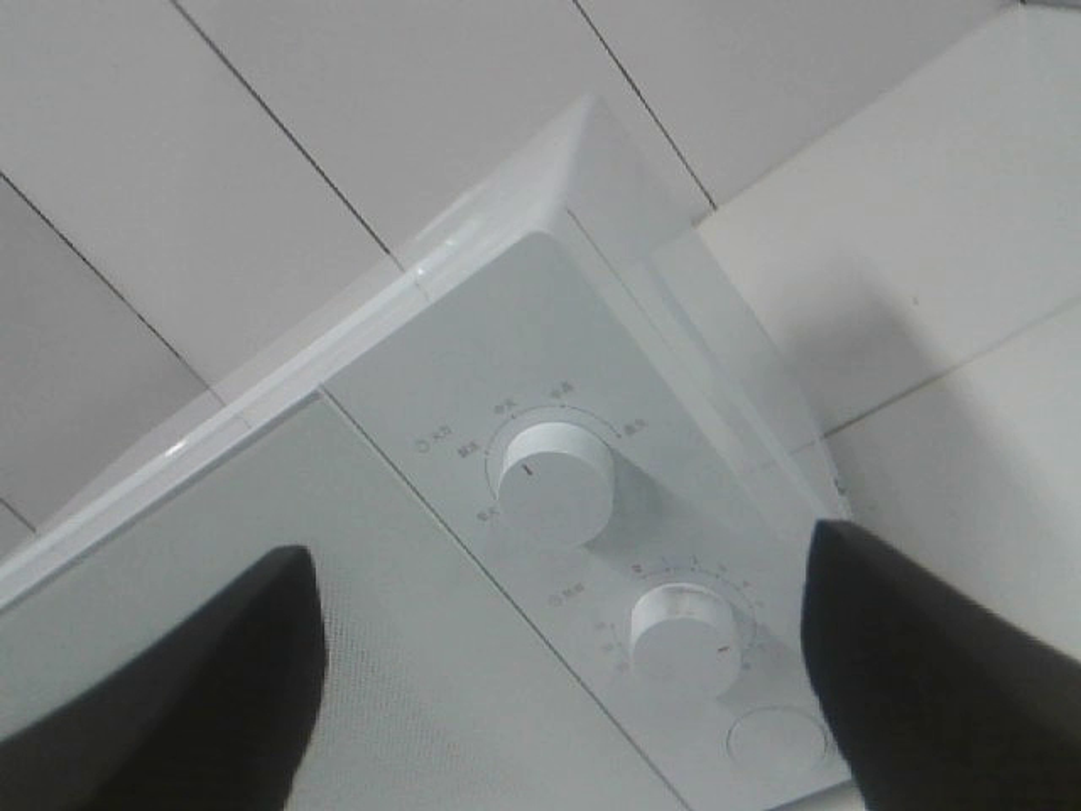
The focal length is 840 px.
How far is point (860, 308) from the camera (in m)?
0.57
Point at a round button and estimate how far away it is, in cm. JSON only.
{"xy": [558, 477], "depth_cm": 25.0}
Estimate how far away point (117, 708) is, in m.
0.08
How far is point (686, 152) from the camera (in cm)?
80.9
